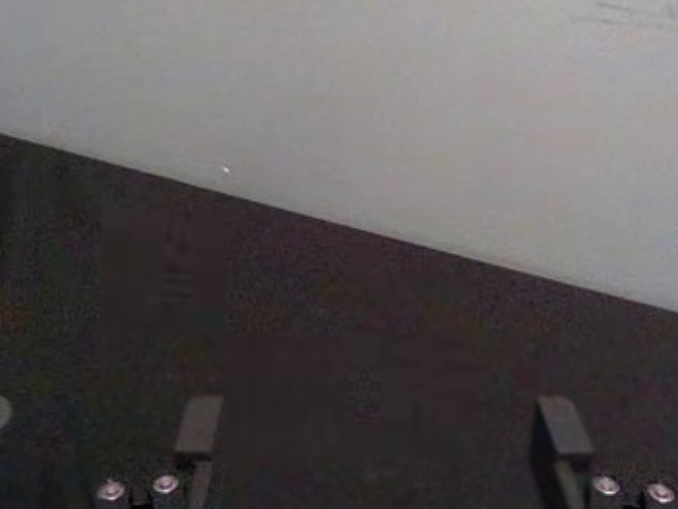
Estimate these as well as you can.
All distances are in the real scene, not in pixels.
What's the length of the vector from pixel (239, 86) to pixel (301, 0)? Roughly is fine. Reply in plain English. Roughly 64 millimeters.
what depth is pixel (332, 219) at
Roughly is fine. Reply in plain English. The camera is 444 millimeters from pixel (332, 219).
Estimate the distance between the camera and pixel (239, 86). Roughly is fine. Reply in plain English. Roughly 418 millimeters from the viewpoint.
Any idea how far pixel (332, 219) is from pixel (272, 293)? Roughly is fine. Reply in plain English. They're about 83 millimeters apart.
Need depth of pixel (462, 378) from the camera. Roughly is fine. Reply in plain English. 343 millimeters.
Pixel (272, 293): more than 200 millimeters from the lens or not? True or false? True.
distance camera pixel (589, 182)
Roughly is fine. Reply in plain English. 378 millimeters or so.
Please verify whether the lens is less than 600 millimeters from pixel (301, 0). True or false? True.
